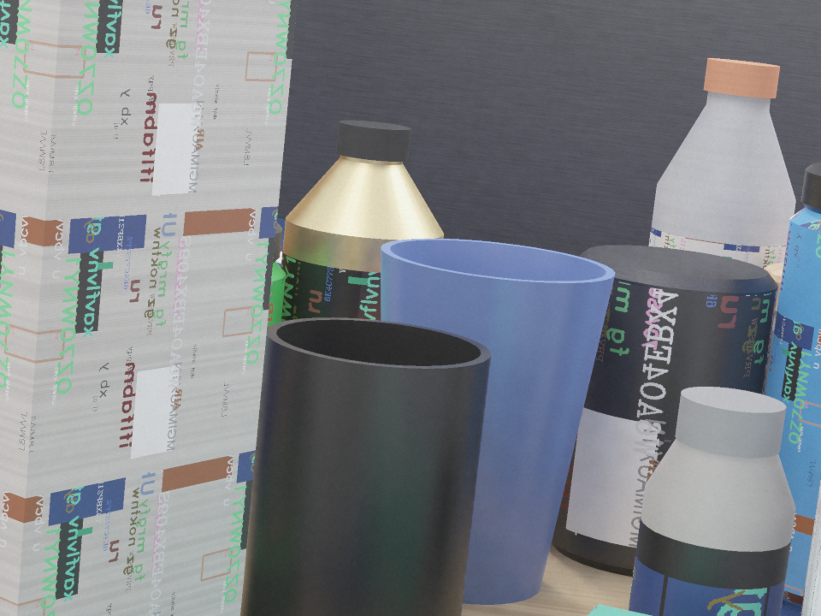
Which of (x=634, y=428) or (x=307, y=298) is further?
(x=307, y=298)

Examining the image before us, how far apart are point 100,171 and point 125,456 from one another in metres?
0.062

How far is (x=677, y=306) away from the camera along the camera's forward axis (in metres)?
0.661

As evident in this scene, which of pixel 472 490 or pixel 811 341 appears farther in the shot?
pixel 811 341

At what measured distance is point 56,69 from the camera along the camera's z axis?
36.7 cm

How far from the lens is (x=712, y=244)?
0.782 metres

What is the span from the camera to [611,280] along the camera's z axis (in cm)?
63.3

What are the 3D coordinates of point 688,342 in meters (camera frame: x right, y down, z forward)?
(0.096, 0.012, 0.663)

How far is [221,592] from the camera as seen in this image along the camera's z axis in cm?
43.7

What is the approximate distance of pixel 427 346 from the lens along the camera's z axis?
59.2 cm

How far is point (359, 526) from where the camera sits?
0.541m

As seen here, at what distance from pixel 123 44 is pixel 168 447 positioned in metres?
0.089

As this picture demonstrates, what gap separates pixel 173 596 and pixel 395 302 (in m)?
0.219

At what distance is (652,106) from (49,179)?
1.031 metres

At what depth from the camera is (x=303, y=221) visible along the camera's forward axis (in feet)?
2.558

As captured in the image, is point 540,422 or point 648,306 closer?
point 540,422

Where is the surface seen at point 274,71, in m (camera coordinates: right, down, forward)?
(-0.030, -0.051, 0.416)

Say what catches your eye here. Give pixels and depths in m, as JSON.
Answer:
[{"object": "mug", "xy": [363, 470], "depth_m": 0.538}]
